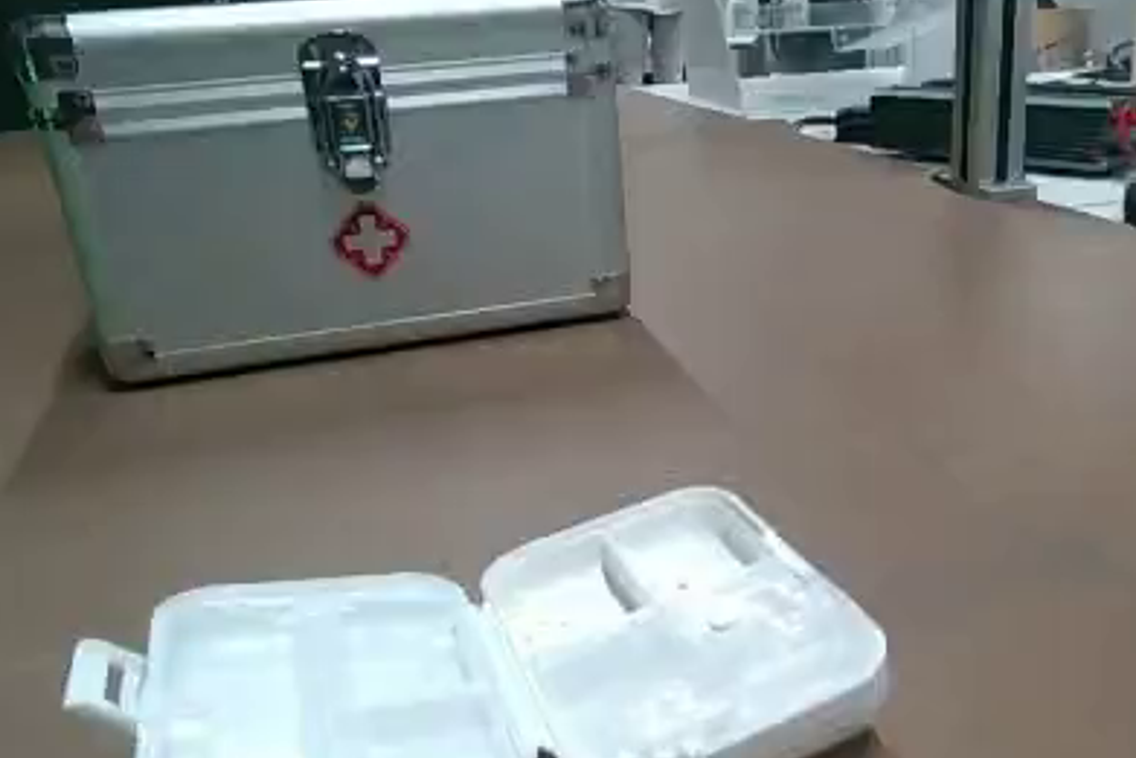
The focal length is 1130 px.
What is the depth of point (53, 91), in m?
0.450
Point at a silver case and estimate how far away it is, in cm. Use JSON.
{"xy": [204, 198], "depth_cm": 48.5}
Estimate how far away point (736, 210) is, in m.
0.817
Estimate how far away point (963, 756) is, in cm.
24.9
